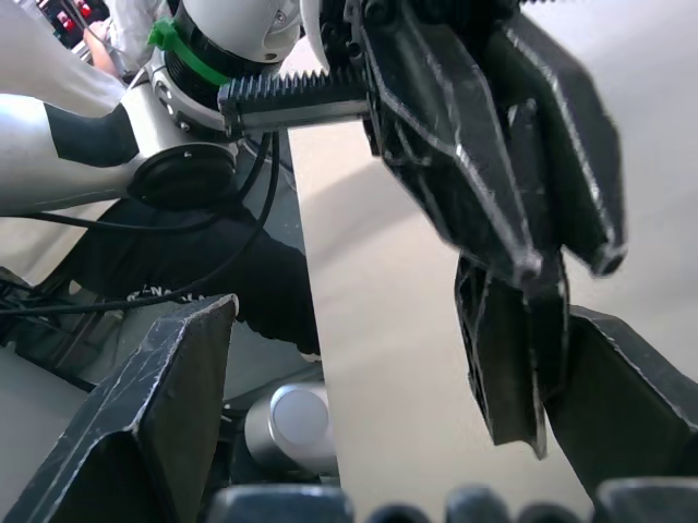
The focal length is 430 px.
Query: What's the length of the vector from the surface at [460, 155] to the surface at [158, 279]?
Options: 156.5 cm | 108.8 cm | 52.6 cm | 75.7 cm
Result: 75.7 cm
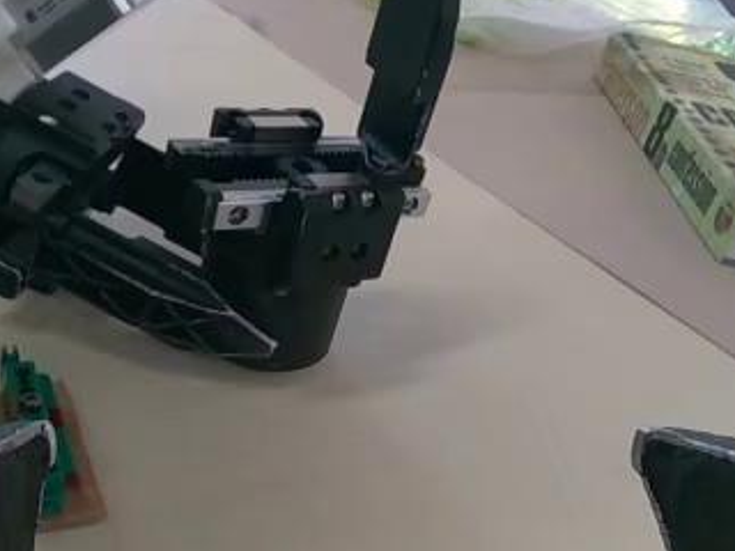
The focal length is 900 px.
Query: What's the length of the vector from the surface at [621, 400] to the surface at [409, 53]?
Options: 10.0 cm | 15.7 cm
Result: 15.7 cm
